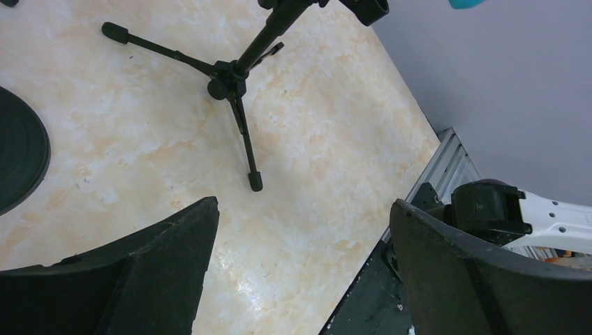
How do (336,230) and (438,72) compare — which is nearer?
(336,230)

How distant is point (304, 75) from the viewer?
0.44 meters

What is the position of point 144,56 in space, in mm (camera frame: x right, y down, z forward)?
(-160, -113, 304)

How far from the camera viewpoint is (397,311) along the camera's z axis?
41.1cm

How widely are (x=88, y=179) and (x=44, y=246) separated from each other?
5.7 centimetres

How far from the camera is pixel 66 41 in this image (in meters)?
0.27

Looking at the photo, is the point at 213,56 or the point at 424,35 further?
the point at 424,35

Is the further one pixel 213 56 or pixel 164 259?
pixel 213 56

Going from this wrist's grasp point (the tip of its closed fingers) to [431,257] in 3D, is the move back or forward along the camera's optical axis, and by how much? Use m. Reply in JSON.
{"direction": "back", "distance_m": 0.049}

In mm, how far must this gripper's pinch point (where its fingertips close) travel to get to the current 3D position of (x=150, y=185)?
185

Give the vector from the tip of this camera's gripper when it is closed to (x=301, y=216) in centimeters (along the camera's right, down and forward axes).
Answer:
(0.1, 4.0, 21.8)

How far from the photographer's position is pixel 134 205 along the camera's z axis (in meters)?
0.26

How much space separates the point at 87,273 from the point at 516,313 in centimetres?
8.7

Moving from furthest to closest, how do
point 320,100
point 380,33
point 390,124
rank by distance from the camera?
point 380,33 > point 390,124 > point 320,100

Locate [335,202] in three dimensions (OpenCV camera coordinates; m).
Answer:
(0.047, 0.047, 0.407)

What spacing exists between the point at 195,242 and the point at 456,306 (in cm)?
9.2

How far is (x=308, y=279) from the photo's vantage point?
34.8 cm

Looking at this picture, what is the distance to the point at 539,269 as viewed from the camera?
65mm

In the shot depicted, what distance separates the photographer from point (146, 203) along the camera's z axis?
0.879ft

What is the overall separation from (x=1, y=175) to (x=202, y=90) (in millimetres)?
186

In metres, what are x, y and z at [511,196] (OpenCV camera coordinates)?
(0.267, 0.037, 0.379)

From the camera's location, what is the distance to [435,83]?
662 millimetres

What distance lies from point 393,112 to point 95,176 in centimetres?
47.9

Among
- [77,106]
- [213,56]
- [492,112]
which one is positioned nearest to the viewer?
[77,106]

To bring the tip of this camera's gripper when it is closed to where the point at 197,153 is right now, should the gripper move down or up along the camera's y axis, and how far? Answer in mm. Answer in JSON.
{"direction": "up", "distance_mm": 33}

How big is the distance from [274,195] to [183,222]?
0.24 metres

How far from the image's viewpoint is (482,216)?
0.37 m
